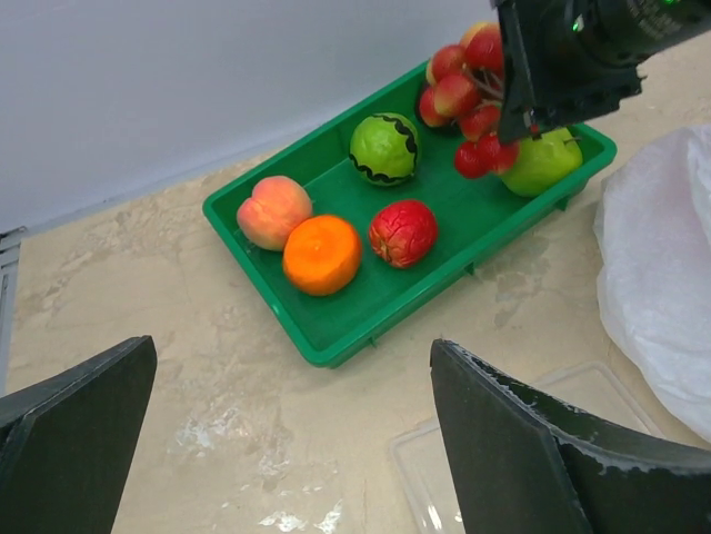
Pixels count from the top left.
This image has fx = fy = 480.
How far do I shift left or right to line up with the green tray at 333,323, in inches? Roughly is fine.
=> Right by 1 inch
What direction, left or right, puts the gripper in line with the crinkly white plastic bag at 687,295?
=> Right
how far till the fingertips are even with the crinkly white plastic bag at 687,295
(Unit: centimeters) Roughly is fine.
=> 13 centimeters
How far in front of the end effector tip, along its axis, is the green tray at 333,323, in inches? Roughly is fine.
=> 8 inches
